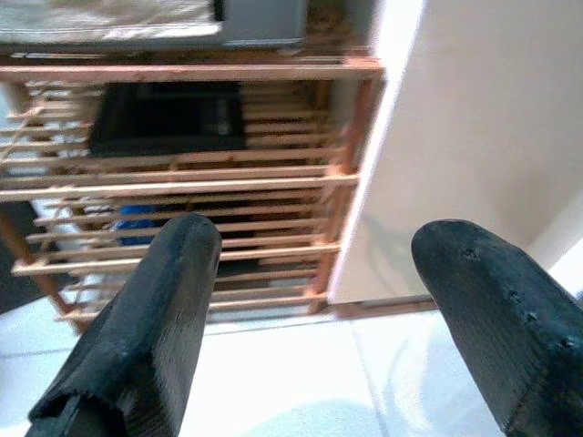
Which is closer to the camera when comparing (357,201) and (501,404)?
(501,404)

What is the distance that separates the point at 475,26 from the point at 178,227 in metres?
0.429

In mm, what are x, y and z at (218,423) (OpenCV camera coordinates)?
(-145, 412, 723)

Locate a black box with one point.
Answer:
(169, 118)

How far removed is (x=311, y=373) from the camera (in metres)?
0.787

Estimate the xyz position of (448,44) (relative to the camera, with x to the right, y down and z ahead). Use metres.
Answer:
(0.175, -0.190, 0.409)

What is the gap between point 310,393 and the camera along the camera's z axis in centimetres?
76.4

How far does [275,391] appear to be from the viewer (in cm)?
76.4

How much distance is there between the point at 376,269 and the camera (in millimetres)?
780

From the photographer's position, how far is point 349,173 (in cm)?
59.6

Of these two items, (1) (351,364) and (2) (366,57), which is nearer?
(2) (366,57)

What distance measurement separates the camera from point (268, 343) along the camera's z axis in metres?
0.822

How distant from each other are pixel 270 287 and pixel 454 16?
666 millimetres

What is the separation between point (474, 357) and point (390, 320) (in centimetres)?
83.3

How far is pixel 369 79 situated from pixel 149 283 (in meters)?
0.478

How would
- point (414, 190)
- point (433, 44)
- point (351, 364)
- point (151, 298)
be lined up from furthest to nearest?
point (351, 364)
point (414, 190)
point (433, 44)
point (151, 298)

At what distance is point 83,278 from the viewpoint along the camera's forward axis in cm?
80.7

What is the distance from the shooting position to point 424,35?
40.5cm
